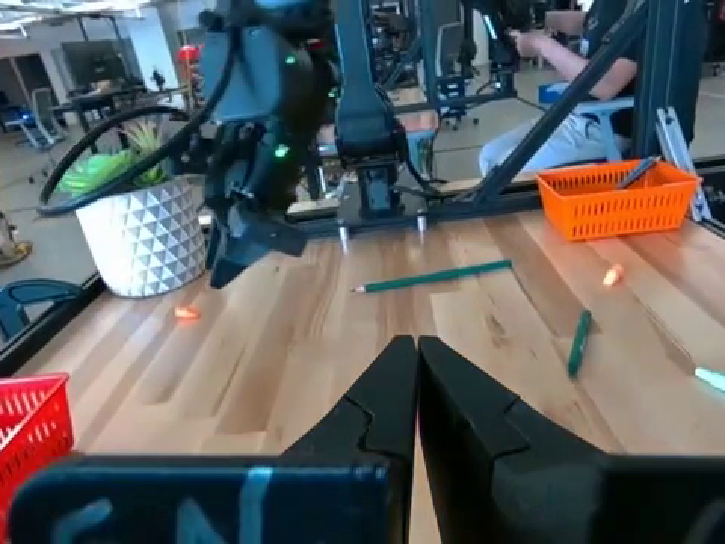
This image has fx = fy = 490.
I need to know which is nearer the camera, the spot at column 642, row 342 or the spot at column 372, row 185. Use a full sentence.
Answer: Comparing the spot at column 642, row 342 with the spot at column 372, row 185, the nearer to the camera is the spot at column 642, row 342.
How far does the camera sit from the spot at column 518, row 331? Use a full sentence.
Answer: Along the camera's viewing axis, the spot at column 518, row 331 is 40.6 centimeters out.
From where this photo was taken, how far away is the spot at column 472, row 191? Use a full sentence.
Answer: The camera is separated from the spot at column 472, row 191 by 66.9 centimeters.
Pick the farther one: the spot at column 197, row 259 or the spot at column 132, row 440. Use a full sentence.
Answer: Comparing the spot at column 132, row 440 and the spot at column 197, row 259, the more distant object is the spot at column 197, row 259.
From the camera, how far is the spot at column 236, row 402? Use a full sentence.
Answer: The camera's distance to the spot at column 236, row 402 comes out to 38.3 centimeters.
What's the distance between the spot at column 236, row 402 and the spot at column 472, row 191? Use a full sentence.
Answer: The distance of the spot at column 236, row 402 from the spot at column 472, row 191 is about 43.4 centimeters.
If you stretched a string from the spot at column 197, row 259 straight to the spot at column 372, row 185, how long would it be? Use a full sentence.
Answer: Measured in 3D, the distance from the spot at column 197, row 259 to the spot at column 372, row 185 is 24.6 centimeters.
